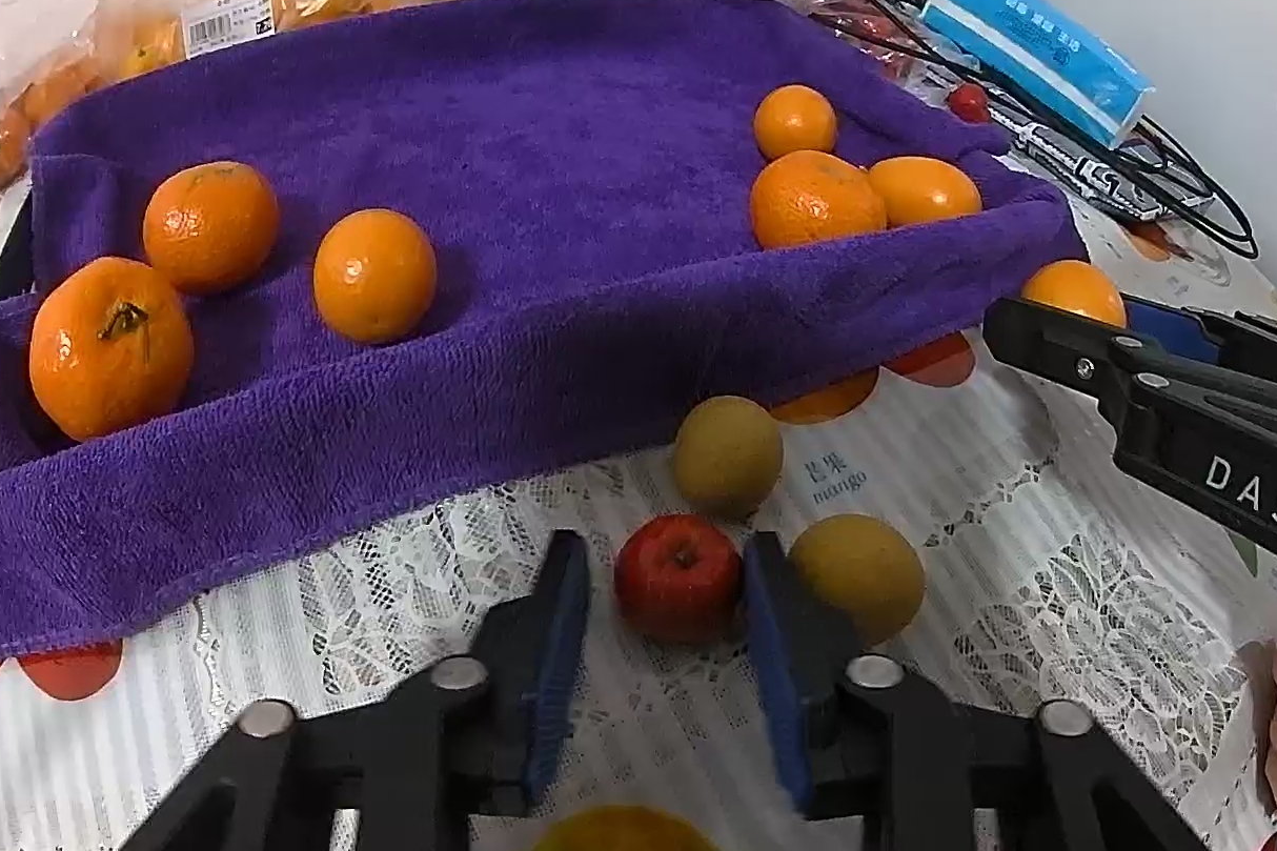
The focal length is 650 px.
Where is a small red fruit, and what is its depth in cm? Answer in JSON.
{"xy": [676, 565], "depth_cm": 11.1}
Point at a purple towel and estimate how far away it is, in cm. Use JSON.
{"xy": [566, 142], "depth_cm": 22.3}
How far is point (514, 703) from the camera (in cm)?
7.3
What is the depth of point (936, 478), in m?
0.155
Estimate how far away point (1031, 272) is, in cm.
19.4
